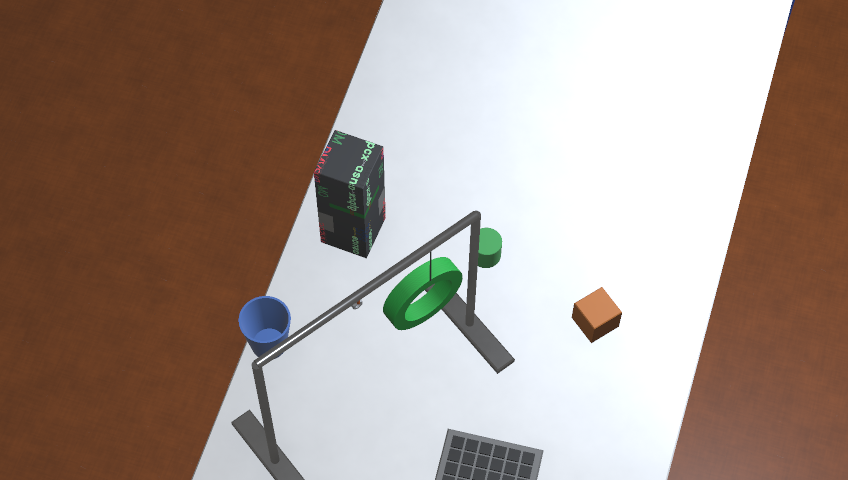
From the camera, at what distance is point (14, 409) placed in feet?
10.504

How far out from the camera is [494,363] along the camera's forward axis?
7.747 ft

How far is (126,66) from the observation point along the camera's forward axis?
3.563 meters

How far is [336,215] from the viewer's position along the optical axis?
237.2cm

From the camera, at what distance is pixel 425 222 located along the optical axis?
2479 millimetres

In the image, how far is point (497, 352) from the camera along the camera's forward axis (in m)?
2.369

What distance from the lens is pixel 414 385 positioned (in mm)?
2359

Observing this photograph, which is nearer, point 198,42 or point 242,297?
point 242,297

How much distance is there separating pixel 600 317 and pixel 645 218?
201mm

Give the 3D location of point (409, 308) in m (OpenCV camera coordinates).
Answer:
(-0.019, 0.089, 2.263)

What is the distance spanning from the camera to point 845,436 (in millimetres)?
3182

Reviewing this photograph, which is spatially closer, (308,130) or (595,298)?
(595,298)

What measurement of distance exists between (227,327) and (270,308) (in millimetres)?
946

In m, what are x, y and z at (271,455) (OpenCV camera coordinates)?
(-0.198, 0.280, 2.266)

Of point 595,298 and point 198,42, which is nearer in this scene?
point 595,298

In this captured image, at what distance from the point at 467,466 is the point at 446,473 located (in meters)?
0.029

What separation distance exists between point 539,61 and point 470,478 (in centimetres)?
67.6
